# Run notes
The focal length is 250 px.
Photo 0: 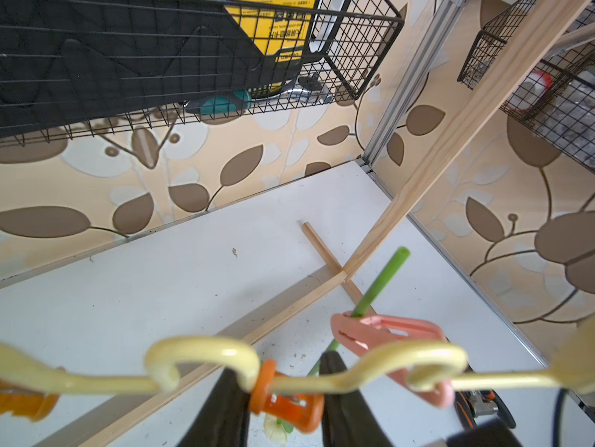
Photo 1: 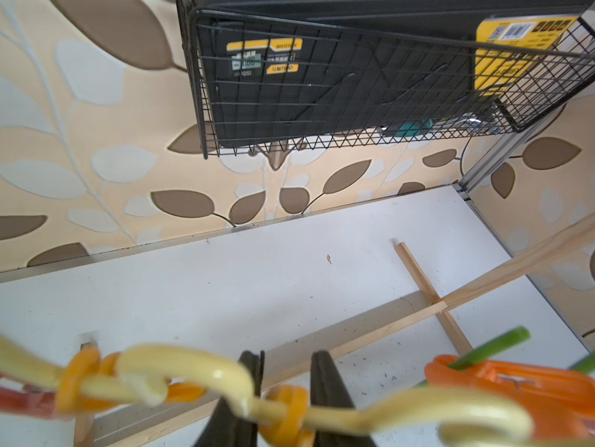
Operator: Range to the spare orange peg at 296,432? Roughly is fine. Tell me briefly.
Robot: It's 3 in away.
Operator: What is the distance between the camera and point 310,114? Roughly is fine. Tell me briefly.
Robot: Roughly 7 in.
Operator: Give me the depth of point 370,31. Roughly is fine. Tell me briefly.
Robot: Somewhere near 5 in.
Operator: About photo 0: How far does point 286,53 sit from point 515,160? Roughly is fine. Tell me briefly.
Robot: Somewhere around 22 in.
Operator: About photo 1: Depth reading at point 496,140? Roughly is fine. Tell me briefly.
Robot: I'd estimate 25 in.
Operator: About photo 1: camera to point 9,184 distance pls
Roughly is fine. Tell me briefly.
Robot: The camera is 12 in from point 9,184.
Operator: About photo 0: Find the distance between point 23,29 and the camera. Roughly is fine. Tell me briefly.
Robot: Somewhere near 4 in.
